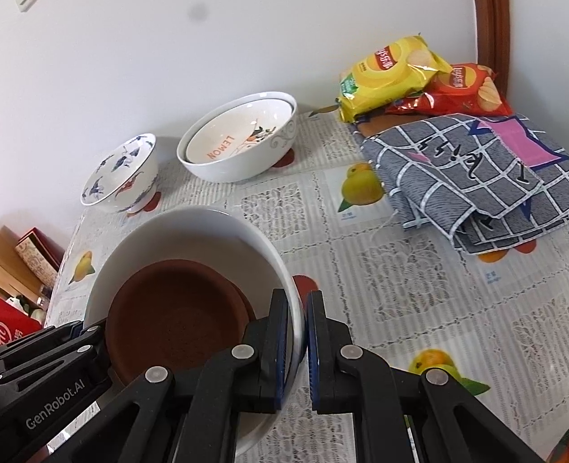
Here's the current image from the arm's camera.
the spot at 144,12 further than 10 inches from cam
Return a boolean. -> true
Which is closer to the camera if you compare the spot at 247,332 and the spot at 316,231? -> the spot at 247,332
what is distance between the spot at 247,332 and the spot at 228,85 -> approx. 18.6 inches
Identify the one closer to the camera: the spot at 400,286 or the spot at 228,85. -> the spot at 400,286
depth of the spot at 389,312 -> approx. 9.0 inches
